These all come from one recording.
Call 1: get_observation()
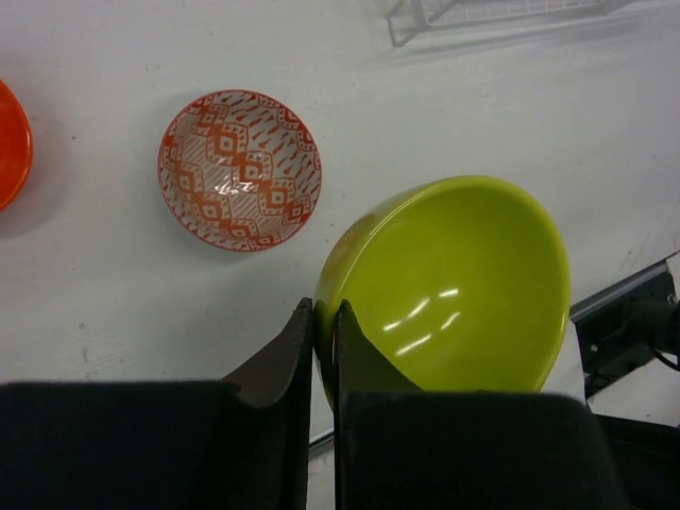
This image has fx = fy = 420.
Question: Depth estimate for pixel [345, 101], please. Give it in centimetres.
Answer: 38.6 cm

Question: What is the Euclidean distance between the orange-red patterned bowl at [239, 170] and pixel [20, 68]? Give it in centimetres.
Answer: 16.2 cm

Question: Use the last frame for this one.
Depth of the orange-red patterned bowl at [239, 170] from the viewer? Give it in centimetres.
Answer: 34.3 cm

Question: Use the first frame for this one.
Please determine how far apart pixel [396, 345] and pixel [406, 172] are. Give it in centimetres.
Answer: 26.0 cm

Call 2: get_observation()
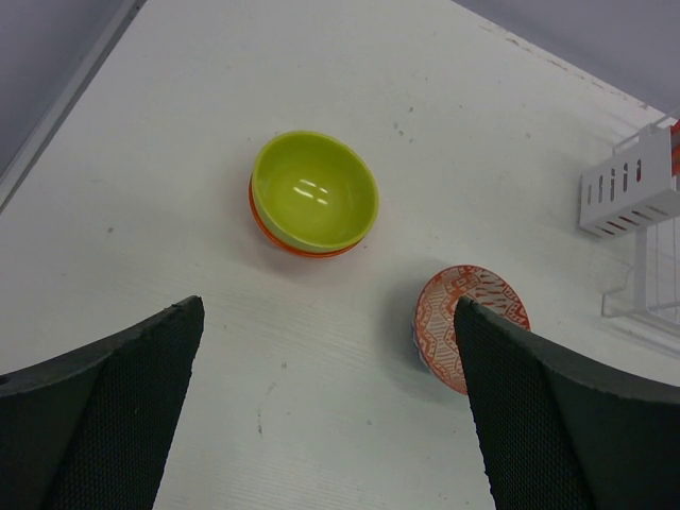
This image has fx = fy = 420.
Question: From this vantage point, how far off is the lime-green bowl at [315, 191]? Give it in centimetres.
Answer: 38.7 cm

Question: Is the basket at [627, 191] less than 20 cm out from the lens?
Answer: Nope

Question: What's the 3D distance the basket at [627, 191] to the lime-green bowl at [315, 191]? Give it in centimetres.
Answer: 34.2 cm

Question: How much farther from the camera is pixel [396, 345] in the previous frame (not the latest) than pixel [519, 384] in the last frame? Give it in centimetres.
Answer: 10.1 cm

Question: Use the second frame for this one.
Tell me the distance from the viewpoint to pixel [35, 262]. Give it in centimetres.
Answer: 33.3 cm

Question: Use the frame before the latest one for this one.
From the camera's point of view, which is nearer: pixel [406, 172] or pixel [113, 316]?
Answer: Pixel [113, 316]

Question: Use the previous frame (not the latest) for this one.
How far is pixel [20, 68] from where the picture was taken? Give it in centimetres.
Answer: 28.8 cm

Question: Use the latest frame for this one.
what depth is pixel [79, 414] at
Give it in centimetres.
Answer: 8.6 cm

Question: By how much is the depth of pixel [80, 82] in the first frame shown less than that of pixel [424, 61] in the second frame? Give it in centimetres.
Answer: 21.1 cm

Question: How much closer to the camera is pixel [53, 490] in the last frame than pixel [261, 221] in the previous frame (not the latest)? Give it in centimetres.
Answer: 26.3 cm

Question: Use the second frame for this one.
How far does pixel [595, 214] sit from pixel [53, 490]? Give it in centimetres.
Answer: 54.2 cm

